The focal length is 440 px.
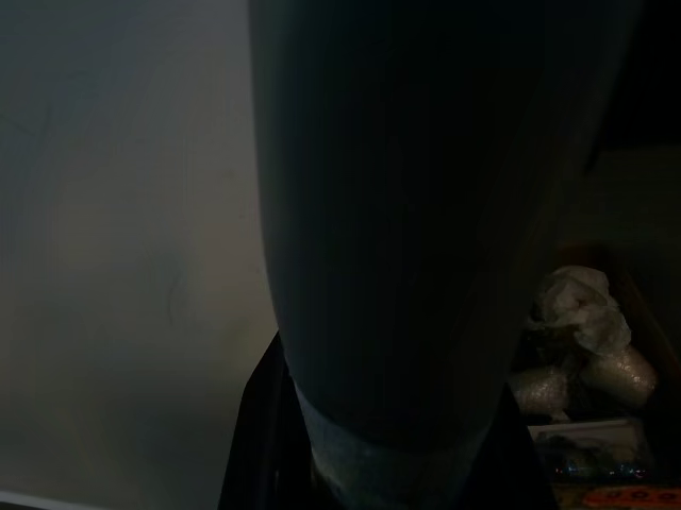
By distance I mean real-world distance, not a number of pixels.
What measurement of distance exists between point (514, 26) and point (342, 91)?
0.026 m

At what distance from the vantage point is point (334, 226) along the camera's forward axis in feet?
0.229

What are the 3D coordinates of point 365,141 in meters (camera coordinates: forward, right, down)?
(0.065, 0.003, -0.017)

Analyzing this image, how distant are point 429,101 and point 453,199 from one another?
0.049 feet

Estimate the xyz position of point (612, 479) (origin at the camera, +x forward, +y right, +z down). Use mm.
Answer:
(537, 333, 281)

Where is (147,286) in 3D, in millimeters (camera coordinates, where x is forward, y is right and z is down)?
(284, -134, 20)

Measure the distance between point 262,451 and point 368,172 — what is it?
4.5 centimetres

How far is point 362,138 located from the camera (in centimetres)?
6.5

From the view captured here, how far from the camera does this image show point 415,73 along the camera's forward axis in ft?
0.201

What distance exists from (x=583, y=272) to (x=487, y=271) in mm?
733

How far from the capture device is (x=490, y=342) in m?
0.075

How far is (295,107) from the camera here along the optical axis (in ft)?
0.241

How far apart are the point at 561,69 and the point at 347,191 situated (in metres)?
0.038

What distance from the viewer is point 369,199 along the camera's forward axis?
0.218 ft

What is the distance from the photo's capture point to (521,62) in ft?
0.204

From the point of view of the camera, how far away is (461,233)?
0.221 ft

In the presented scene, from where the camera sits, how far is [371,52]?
0.063 metres

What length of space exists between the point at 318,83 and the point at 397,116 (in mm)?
15
